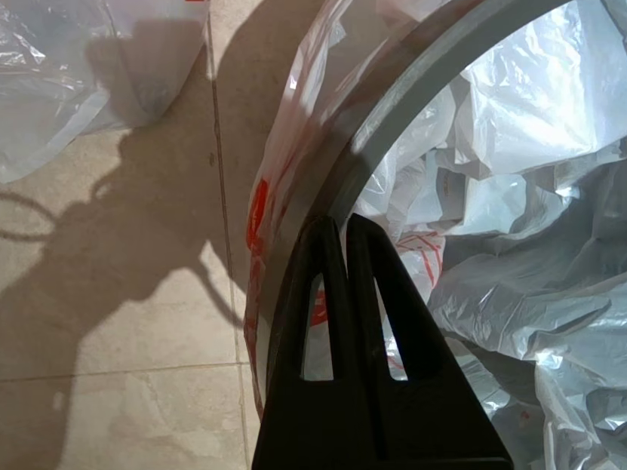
What's the camera-distance offset of the point at column 168, row 110 beyond the point at column 306, row 180 (cm)?
About 27.8 cm.
please estimate depth for the point at column 565, row 430
Give it in cm.
About 22.1 cm.
In terms of depth, which comes first from the camera: the point at column 534, row 238 or the point at column 198, row 377?
The point at column 534, row 238.
